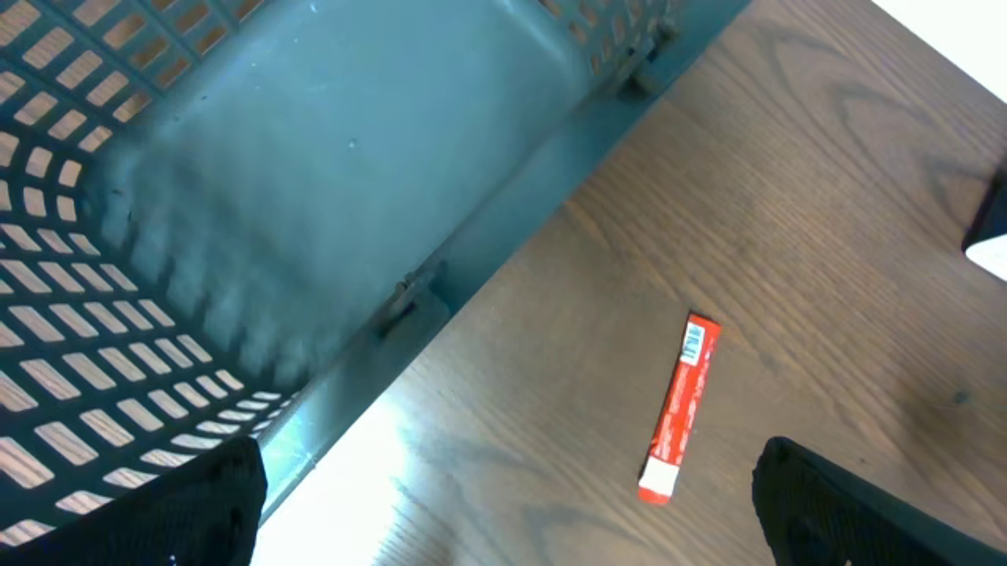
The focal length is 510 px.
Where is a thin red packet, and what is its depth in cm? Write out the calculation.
Position in the image: (669, 441)
Opposite edges: (651, 501), (706, 319)
Size in pixels = sqrt((706 - 651)^2 + (501 - 319)^2) = 190 px
Physical size: about 15.9 cm
Distance = focal length * physical size / size in pixels = 510 * 15.9 / 190 = 42.7 cm
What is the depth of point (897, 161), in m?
0.47
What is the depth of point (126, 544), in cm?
6.2
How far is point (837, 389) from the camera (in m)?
0.45
